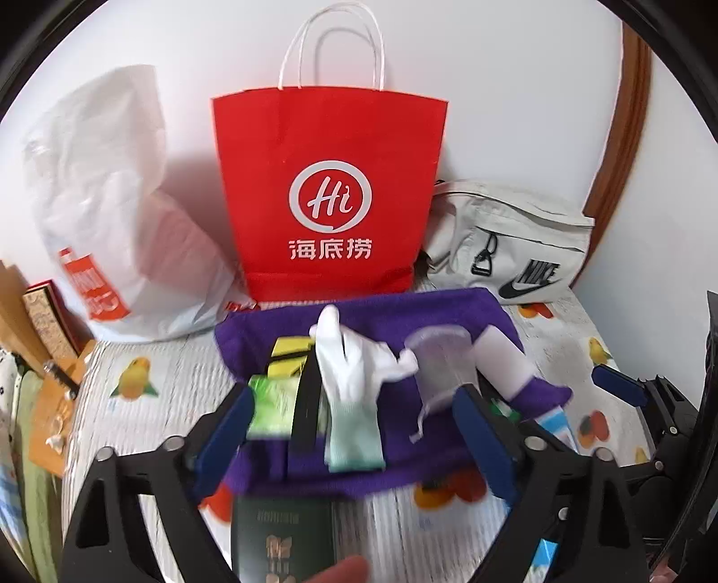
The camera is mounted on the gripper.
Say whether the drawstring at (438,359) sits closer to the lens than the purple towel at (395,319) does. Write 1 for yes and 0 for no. 1
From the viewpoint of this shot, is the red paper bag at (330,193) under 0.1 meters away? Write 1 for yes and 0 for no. 0
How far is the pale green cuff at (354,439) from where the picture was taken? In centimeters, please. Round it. About 22 centimeters
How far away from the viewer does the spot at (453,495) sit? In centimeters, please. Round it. About 22 centimeters
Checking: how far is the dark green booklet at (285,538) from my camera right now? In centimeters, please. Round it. About 14 centimeters
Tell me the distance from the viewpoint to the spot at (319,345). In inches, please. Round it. About 10 inches
